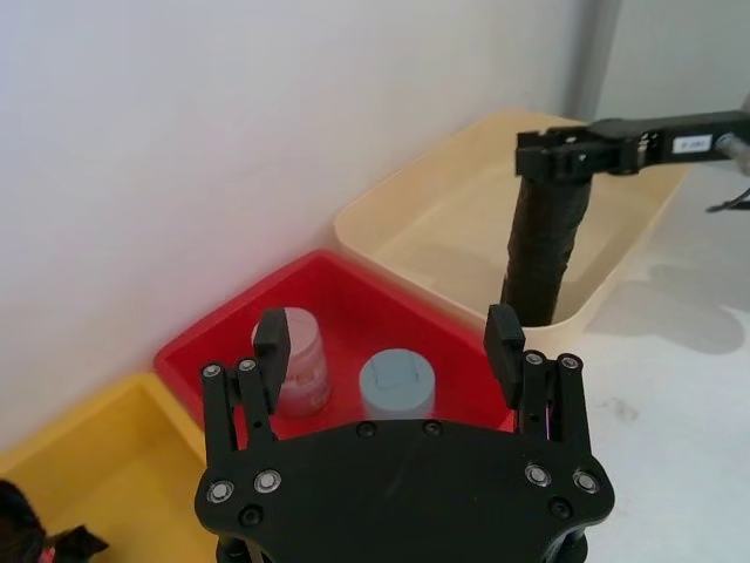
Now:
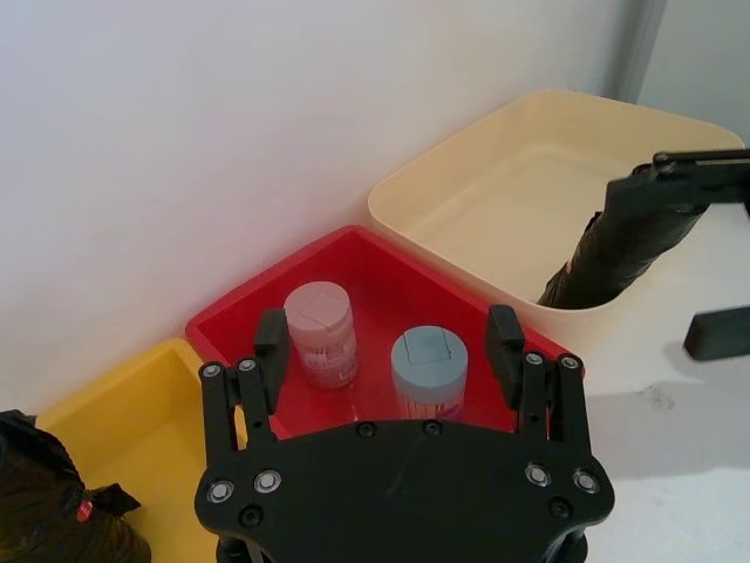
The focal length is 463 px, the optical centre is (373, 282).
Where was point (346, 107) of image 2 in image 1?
[309, 135]
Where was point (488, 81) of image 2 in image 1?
[448, 106]
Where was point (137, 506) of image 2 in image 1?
[105, 547]
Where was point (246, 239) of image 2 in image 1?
[213, 269]
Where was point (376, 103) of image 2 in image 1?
[339, 131]
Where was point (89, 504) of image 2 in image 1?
[51, 551]
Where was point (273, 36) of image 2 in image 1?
[234, 70]
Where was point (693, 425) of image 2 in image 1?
[653, 433]
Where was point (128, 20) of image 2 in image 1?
[87, 59]
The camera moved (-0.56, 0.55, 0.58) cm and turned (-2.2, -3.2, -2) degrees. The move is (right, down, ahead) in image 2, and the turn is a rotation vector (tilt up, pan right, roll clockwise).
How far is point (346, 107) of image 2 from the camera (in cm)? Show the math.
In image 1: (309, 135)
Lens distortion: small
Corrected for the turn = (309, 135) rotated by (2.2, 3.2, 2) degrees = (340, 114)
Parallax in y = 114 − 107 = 7 px, too small to triangulate
Depth ≈ 41.0 cm
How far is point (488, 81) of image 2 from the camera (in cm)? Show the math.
In image 1: (448, 106)
Lens distortion: small
Corrected for the turn = (448, 106) rotated by (2.2, 3.2, 2) degrees = (483, 87)
Parallax in y = 87 − 81 = 6 px, too small to triangulate
Depth ≈ 54.6 cm
